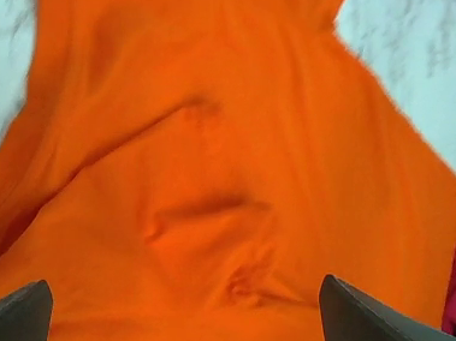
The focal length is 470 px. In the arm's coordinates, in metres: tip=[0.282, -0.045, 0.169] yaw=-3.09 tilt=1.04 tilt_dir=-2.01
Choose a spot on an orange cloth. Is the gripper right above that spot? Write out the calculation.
Orange cloth: at (201, 160)
Going straight down, the gripper lands at: (26, 262)
Error right in the picture ≈ 0.135 m
Error up in the picture ≈ 0.068 m
Picture right, in the arm's axes = (cos(yaw), sin(yaw)) = (cos(-3.09), sin(-3.09)) = (-0.999, -0.052)
Picture up, in the arm's axes = (-sin(yaw), cos(yaw)) = (0.052, -0.999)
Move = error right × picture right + error up × picture up = 0.135 × (-0.999, -0.052) + 0.068 × (0.052, -0.999) = (-0.131, -0.075) m
Target = tip + move = (0.282, -0.045) + (-0.131, -0.075) = (0.151, -0.120) m
Length of the move = √((-0.131)² + (-0.075)²) = 0.151 m
Lined up (within 0.02 m)? 0.151 ≥ 0.02, so no
